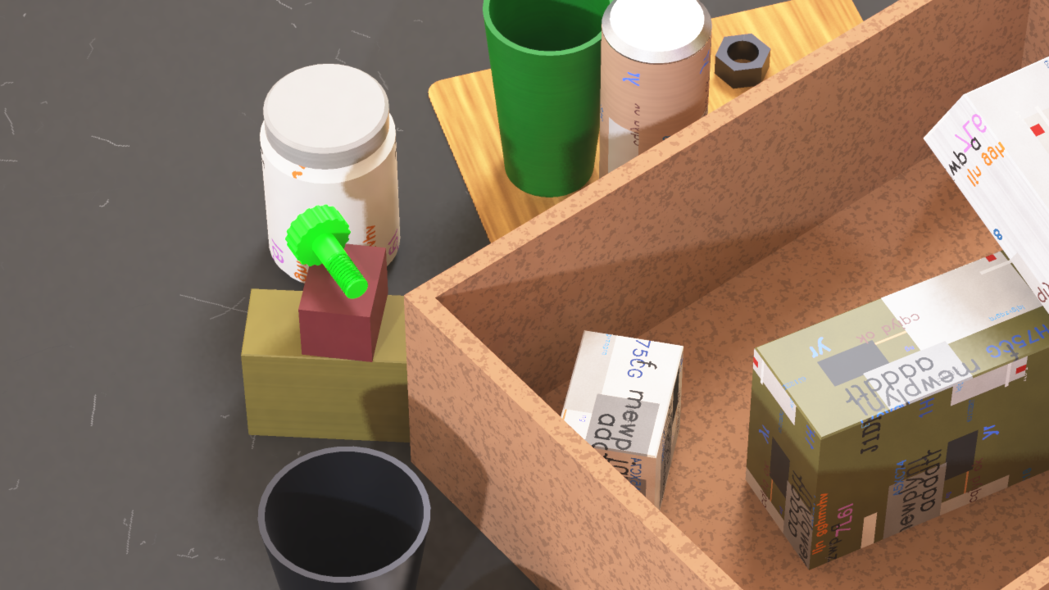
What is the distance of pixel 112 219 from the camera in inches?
72.17

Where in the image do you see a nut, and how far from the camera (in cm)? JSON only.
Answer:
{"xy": [745, 52], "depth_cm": 190.1}

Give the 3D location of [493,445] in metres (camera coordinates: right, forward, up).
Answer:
(-0.014, 1.637, -0.068)

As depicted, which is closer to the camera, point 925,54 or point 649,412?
point 649,412

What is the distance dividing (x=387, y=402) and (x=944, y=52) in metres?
0.335

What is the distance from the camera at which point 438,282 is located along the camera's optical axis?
164.2 cm

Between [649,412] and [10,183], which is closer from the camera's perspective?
[649,412]

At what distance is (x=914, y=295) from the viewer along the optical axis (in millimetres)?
1662

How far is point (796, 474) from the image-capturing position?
5.411 feet

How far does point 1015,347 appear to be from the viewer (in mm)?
1641

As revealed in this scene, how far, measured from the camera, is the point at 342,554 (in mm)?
1673

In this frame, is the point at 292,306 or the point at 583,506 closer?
the point at 583,506

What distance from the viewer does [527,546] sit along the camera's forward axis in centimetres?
166.3

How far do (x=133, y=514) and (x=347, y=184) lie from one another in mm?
188

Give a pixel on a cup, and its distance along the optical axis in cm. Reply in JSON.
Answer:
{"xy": [547, 89], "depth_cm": 177.1}

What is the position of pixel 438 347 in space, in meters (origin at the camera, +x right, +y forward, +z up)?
(-0.039, 1.634, -0.024)

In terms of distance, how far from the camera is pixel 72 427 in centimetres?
174.3

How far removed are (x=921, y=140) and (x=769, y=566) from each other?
0.274m

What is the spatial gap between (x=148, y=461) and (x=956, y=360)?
0.390 meters
